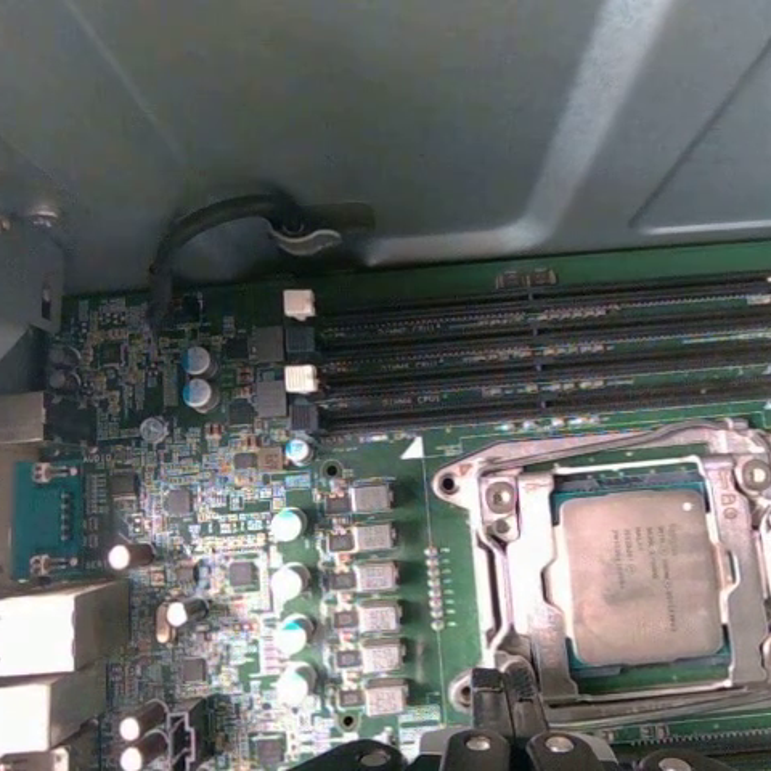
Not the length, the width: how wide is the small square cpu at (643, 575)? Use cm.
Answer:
4.4
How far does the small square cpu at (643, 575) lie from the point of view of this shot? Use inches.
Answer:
6.5
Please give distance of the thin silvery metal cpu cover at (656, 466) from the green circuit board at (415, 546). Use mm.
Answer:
69
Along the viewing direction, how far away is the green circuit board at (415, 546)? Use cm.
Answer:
17.4
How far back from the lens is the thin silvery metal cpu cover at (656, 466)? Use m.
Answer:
0.173
